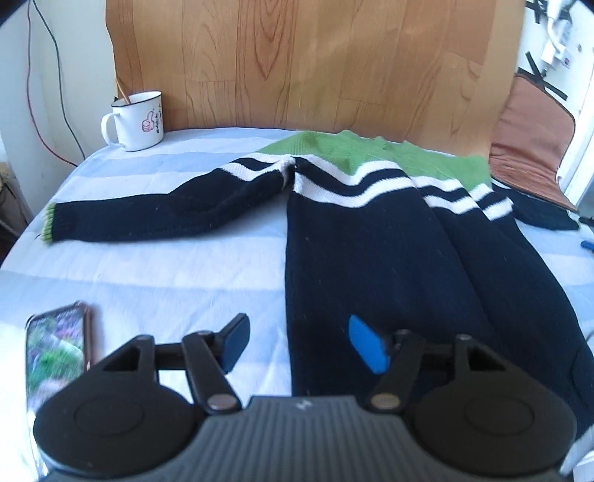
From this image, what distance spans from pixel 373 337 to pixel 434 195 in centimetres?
27.5

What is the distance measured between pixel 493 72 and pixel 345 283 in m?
0.519

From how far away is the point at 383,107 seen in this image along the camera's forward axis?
1.414ft

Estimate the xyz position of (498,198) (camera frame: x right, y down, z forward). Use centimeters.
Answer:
(28.8, -8.2, 32.8)

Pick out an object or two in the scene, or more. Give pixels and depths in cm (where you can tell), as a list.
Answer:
- white enamel mug (135,121): 33.1 cm
- desk (167,282): 20.3 cm
- phone (55,345)
- wooden board (297,63): 36.1 cm
- sweater (371,237): 25.3 cm

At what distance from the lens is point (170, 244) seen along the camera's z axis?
230 mm

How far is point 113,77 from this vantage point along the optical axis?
1.064 ft

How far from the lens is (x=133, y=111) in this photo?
31.8 cm

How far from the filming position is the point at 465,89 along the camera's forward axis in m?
0.388

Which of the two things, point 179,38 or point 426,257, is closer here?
point 426,257

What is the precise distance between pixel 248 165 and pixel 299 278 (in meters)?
0.170

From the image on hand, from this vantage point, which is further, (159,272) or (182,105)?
(182,105)

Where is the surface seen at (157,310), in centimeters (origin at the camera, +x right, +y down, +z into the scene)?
(-10.9, 4.3, 18.4)

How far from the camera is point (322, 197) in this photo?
11.46 inches

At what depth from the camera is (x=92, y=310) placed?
6.77 inches

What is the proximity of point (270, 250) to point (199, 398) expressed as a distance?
185 mm

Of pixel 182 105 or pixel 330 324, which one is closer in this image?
pixel 330 324

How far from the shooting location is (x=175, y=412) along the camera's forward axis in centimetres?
5.1
